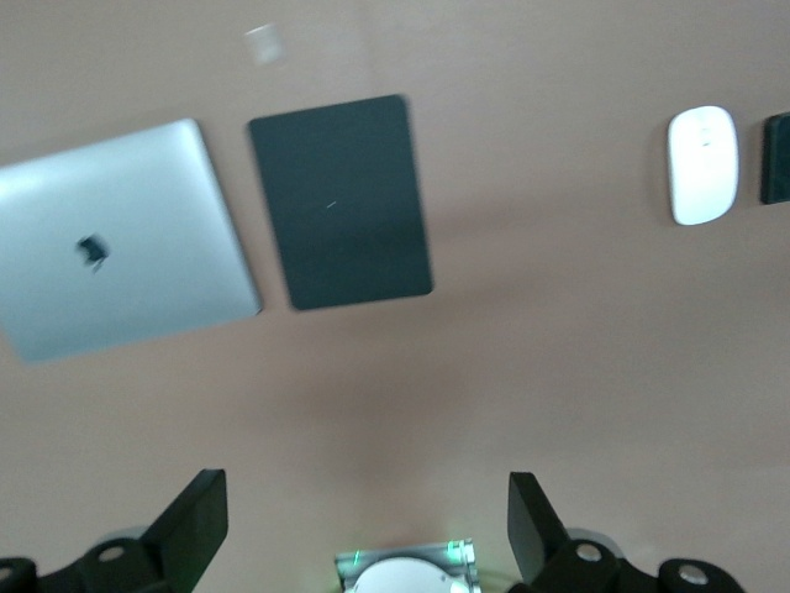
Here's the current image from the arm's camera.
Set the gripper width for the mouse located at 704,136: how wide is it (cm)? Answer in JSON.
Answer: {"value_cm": 6.3}
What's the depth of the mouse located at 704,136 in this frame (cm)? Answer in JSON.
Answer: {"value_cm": 45.0}
